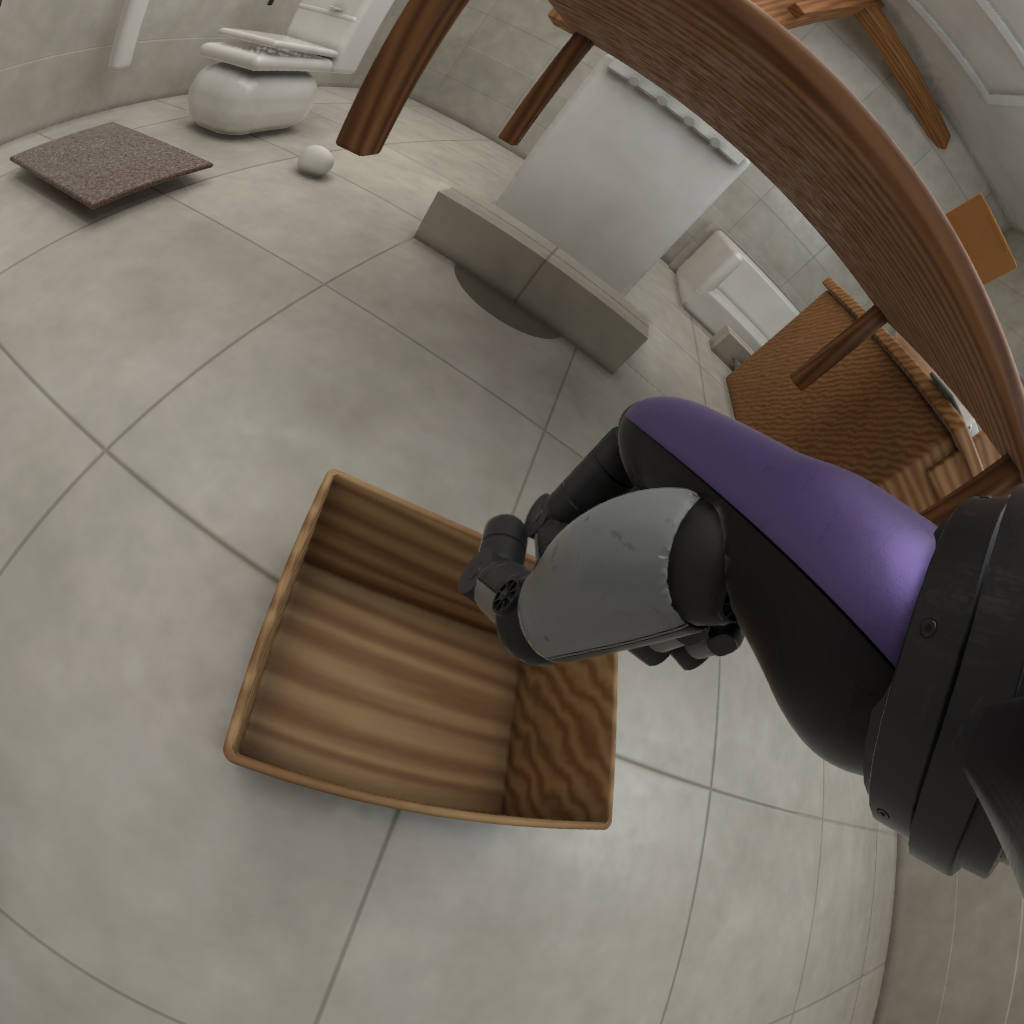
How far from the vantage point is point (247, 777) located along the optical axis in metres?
0.395

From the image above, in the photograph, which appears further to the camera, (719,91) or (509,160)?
(509,160)

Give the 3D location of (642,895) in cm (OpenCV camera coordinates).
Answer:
(21.7, 63.8, 54.5)

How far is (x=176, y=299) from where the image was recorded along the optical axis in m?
0.630

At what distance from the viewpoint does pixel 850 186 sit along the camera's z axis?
0.409m

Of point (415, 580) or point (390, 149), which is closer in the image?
point (415, 580)

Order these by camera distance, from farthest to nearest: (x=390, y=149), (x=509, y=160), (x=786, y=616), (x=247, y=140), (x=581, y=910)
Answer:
1. (x=509, y=160)
2. (x=390, y=149)
3. (x=247, y=140)
4. (x=581, y=910)
5. (x=786, y=616)

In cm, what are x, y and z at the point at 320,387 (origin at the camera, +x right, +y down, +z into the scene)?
(-33.3, -21.7, 72.4)

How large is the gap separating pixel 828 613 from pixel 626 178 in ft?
6.100

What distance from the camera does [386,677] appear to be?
1.789 ft

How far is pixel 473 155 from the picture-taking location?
2.063 meters

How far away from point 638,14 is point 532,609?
807 mm

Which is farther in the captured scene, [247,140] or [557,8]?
[247,140]

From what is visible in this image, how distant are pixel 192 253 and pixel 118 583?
73.4cm

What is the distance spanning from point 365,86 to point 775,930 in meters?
1.746

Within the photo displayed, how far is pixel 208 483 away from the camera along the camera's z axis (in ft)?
1.763

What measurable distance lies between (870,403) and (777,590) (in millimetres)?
1519

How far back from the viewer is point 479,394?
37.00 inches

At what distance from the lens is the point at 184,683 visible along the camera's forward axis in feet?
1.334

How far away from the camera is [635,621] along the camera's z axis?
0.133m

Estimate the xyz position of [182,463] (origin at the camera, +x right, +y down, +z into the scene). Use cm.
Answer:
(-46.7, -6.9, 52.5)

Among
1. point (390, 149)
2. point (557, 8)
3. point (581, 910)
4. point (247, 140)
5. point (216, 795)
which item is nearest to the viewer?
point (216, 795)

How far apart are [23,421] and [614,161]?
188.0cm
